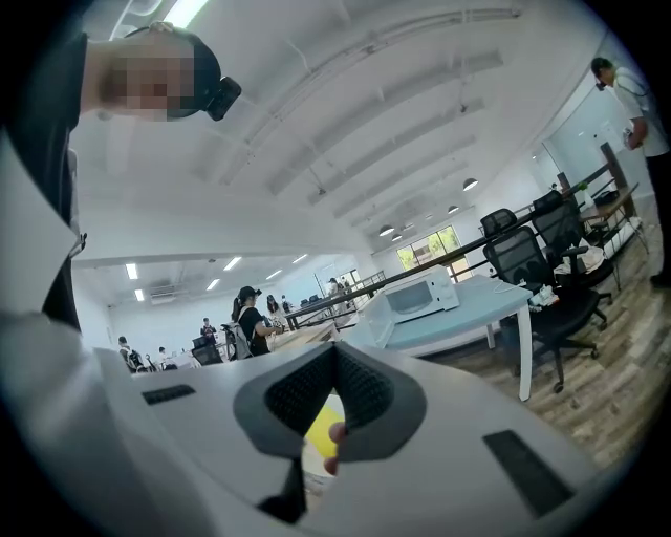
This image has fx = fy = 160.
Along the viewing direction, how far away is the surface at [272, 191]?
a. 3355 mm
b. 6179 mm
a
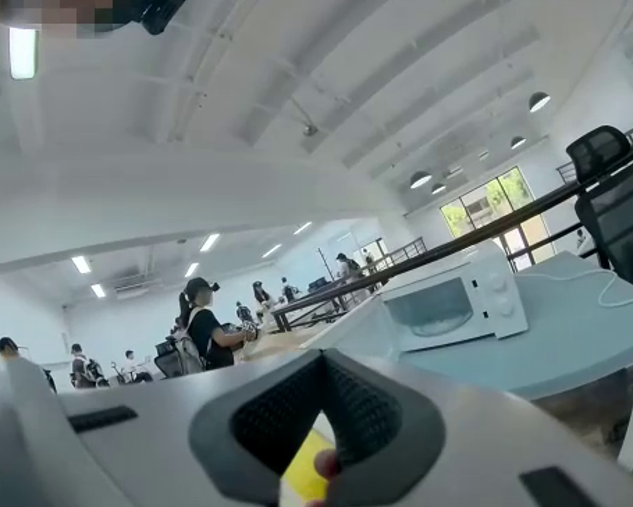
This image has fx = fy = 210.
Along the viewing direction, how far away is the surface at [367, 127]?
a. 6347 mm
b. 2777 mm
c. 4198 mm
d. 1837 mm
c
